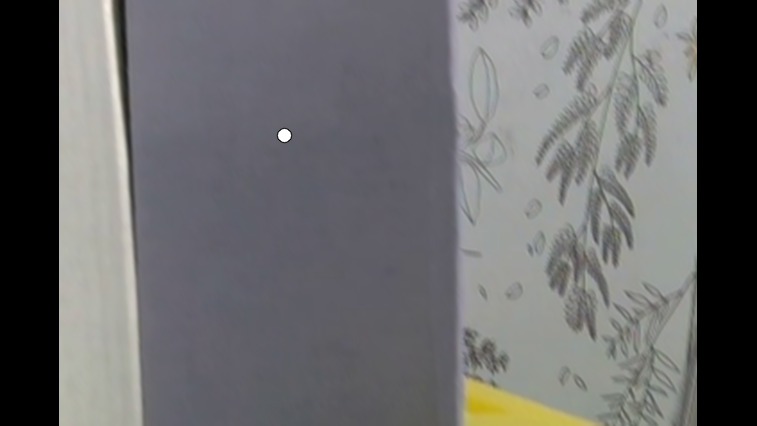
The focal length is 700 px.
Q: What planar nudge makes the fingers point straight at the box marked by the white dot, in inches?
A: The move is 0.1 in left and 1.9 in up.
